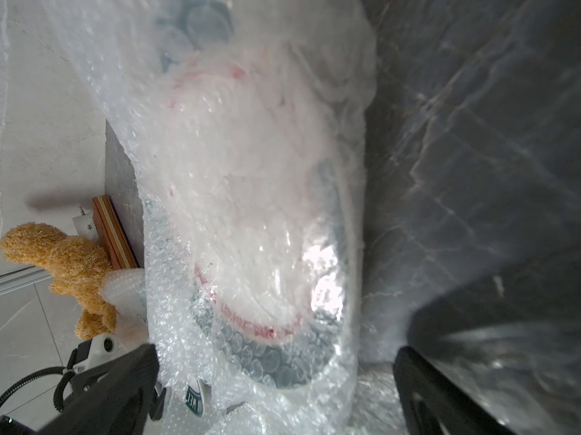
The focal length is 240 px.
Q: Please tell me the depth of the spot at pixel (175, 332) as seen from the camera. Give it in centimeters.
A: Its depth is about 20.1 cm.
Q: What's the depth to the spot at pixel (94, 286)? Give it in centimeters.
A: Somewhere near 44.0 cm.
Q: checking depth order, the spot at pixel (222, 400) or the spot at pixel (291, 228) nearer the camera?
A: The closer one is the spot at pixel (291, 228).
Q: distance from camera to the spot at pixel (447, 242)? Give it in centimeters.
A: Depth: 7.9 cm.
